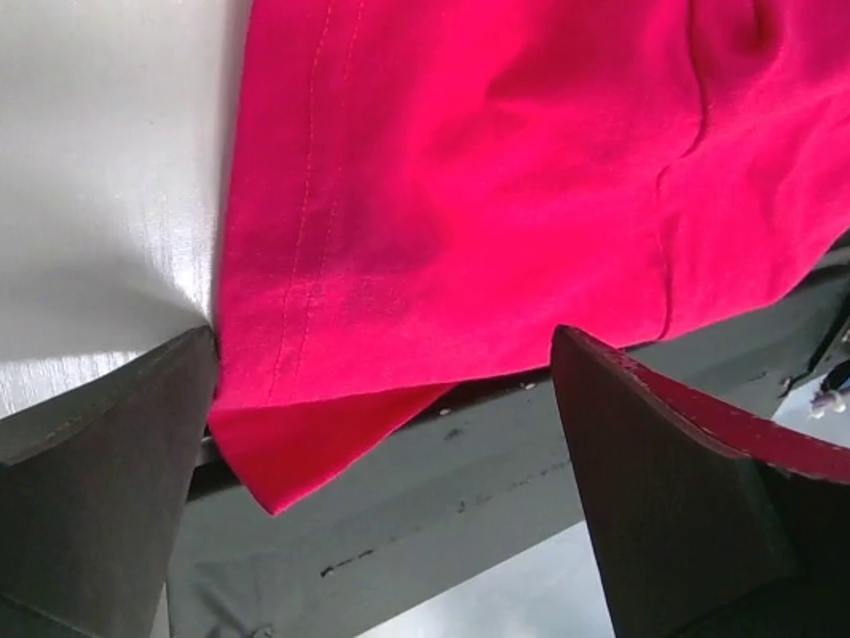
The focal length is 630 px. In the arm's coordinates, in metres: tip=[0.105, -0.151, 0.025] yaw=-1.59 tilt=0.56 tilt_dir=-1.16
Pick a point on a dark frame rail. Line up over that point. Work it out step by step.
Dark frame rail: pixel (511, 511)
Going straight down, the gripper lands at: (356, 316)
Gap right in the picture ≈ 0.079 m
Gap up in the picture ≈ -0.163 m
Picture right, in the arm's axes = (cos(yaw), sin(yaw)) = (cos(-1.59), sin(-1.59)) = (-0.019, -1.000)
Picture up, in the arm's axes = (-sin(yaw), cos(yaw)) = (1.000, -0.019)
Move = gap right · picture right + gap up · picture up = 0.079 · (-0.019, -1.000) + (-0.163) · (1.000, -0.019) = (-0.165, -0.076) m
Target = tip + move = (0.105, -0.151) + (-0.165, -0.076) = (-0.060, -0.227) m
Distance to move = √((-0.165)² + (-0.076)²) = 0.182 m
Lined up already (within 0.02 m)? 0.182 ≥ 0.02, so no
